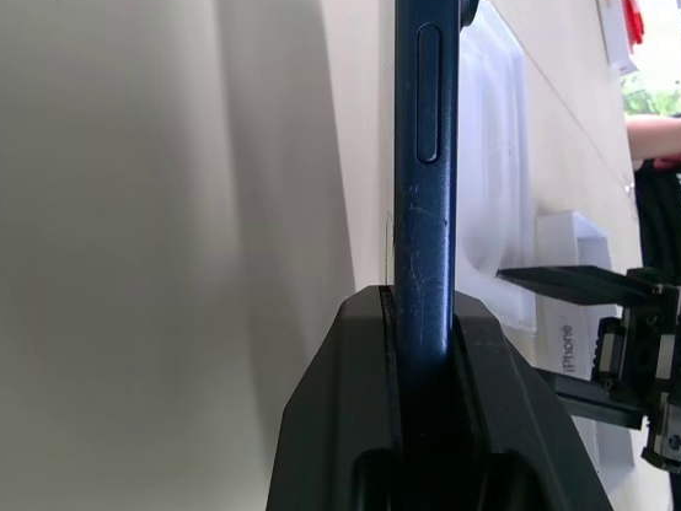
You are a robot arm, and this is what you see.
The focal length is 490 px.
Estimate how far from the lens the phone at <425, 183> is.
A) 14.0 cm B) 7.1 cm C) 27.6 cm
B)
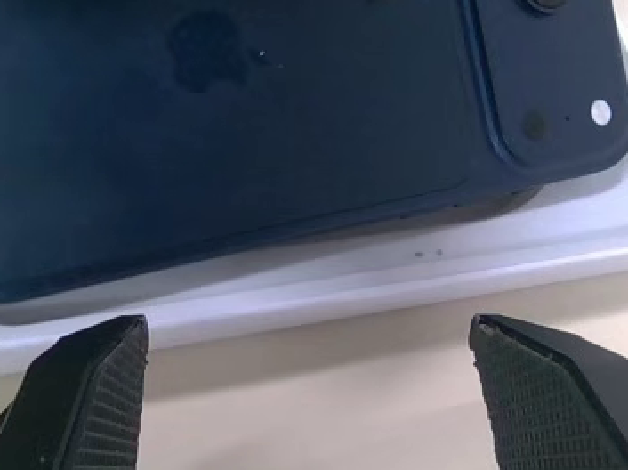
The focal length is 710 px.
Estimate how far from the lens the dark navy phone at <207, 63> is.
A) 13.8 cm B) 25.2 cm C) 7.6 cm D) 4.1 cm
A)
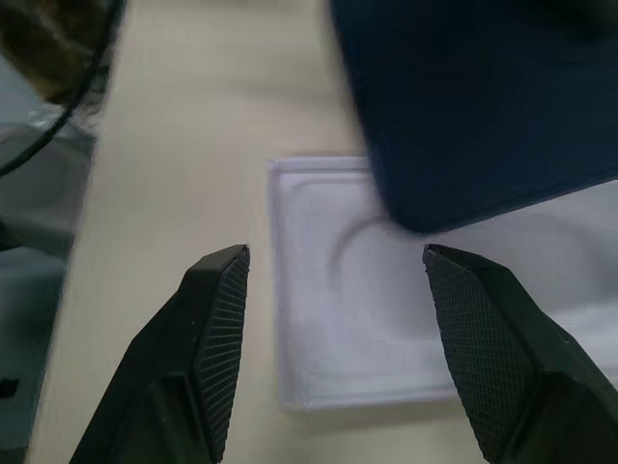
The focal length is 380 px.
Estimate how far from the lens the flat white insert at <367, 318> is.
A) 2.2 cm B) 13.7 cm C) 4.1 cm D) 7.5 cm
B)
